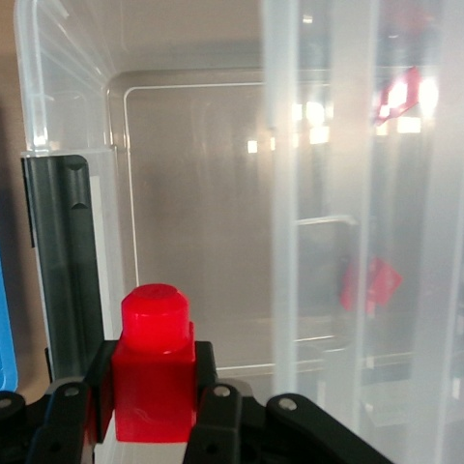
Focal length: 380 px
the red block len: 0.059 meters.
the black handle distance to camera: 0.220 meters.
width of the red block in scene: 0.031 meters.
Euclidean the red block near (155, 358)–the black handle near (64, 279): 0.104 meters.
